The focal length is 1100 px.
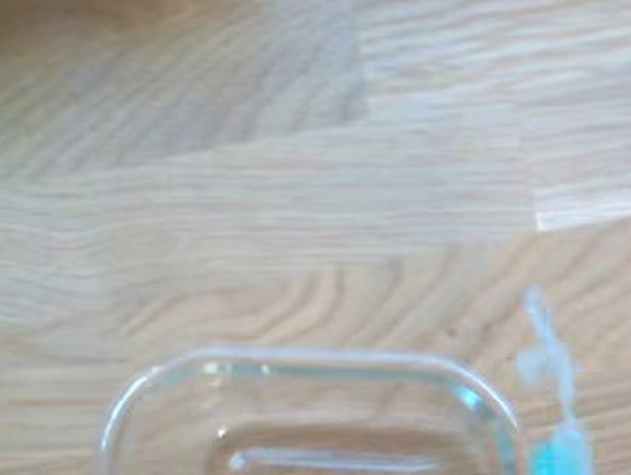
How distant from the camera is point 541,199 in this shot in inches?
14.73

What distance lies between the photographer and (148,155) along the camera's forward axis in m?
0.404

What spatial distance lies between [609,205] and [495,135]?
46mm

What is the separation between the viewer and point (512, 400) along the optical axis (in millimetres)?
359

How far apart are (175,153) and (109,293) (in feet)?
0.183

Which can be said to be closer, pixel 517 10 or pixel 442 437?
pixel 442 437

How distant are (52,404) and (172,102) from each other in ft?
0.384

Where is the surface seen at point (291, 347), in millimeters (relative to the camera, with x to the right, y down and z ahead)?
(-8, 38, 377)

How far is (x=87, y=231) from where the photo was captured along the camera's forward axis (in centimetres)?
40.1

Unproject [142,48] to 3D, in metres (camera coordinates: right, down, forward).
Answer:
(-0.064, -0.069, 0.416)

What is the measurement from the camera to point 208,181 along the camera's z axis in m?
0.398

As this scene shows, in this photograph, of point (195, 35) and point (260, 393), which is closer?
point (260, 393)

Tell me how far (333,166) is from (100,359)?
107 mm

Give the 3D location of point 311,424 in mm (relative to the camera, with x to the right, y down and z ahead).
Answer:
(-1, 63, 368)

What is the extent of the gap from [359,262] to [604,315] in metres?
0.084

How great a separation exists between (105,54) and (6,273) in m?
0.089

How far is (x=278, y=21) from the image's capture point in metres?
0.408

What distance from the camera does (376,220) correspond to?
0.383 m

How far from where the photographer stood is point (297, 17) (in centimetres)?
40.7

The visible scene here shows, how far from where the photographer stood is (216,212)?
15.52 inches
